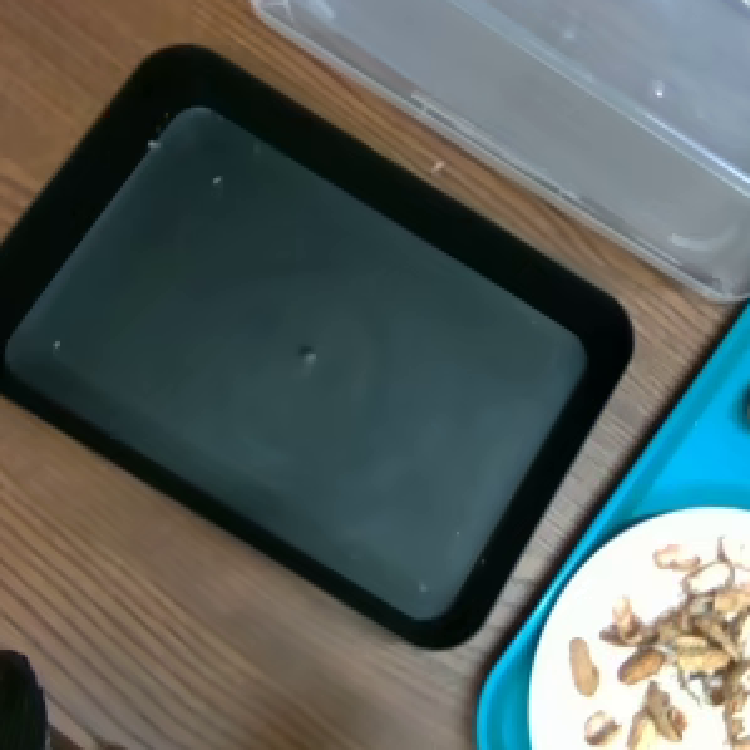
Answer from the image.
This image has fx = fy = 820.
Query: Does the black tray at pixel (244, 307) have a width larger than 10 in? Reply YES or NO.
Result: NO
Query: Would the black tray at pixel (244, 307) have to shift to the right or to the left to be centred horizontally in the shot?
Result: Right
